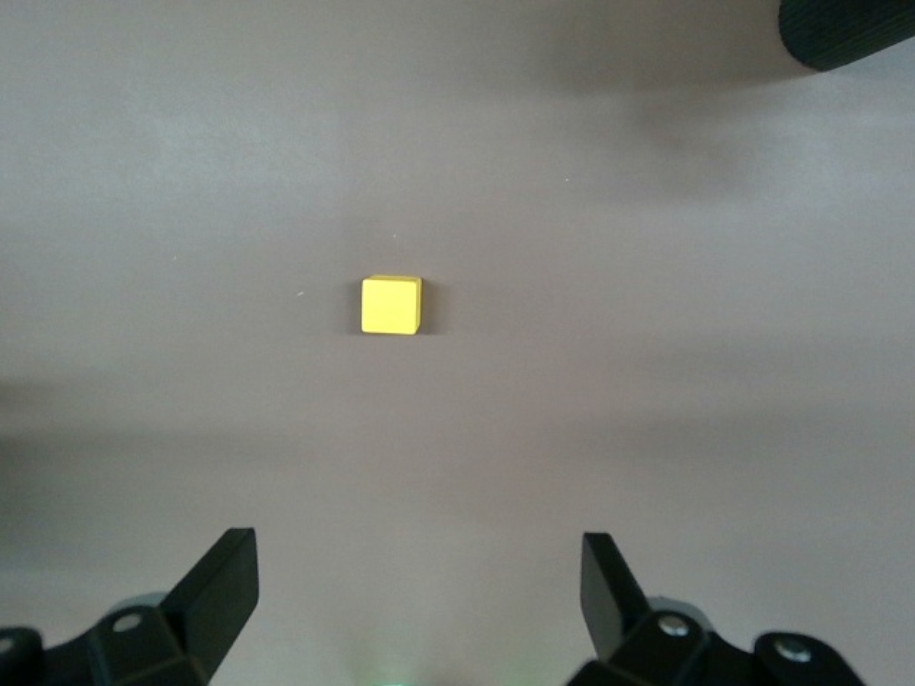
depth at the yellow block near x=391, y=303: 51.2 cm
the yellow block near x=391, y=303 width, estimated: 5.7 cm
